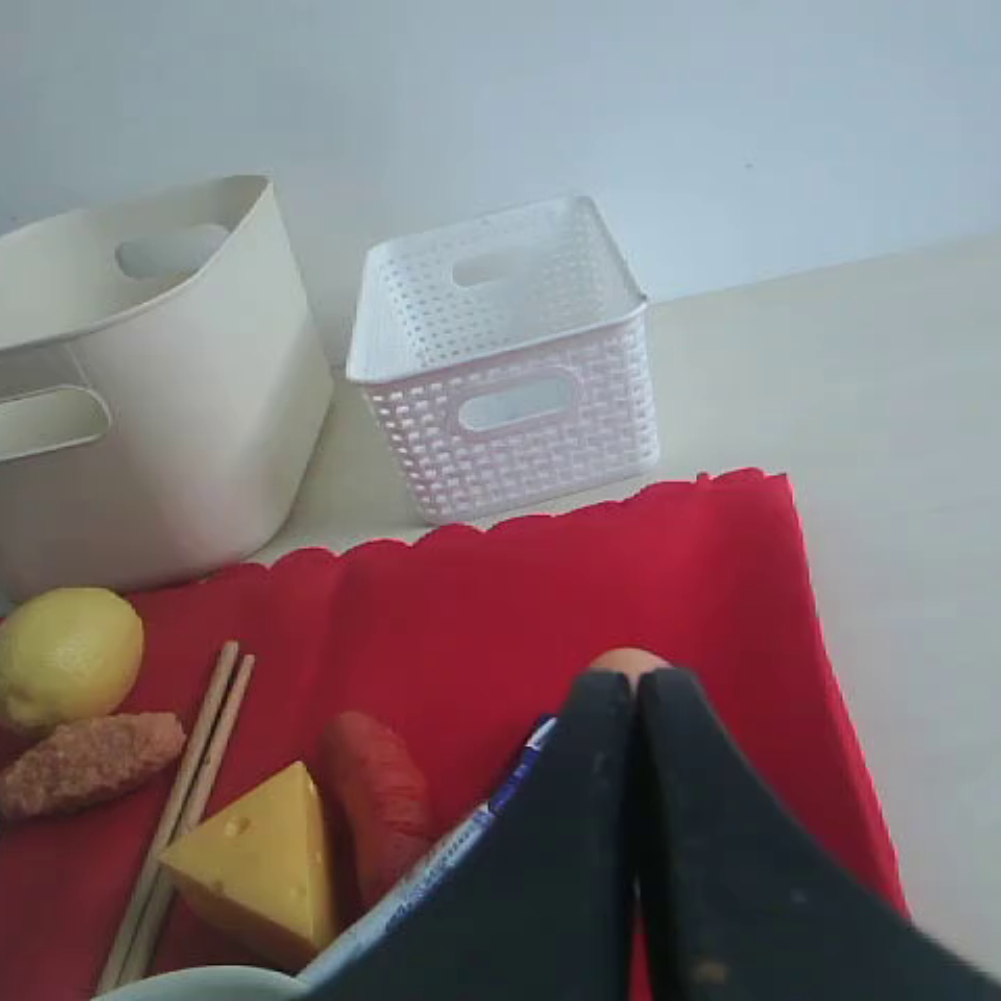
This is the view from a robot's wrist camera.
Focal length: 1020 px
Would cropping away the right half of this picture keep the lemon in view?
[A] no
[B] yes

B

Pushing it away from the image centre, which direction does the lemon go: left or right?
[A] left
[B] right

A

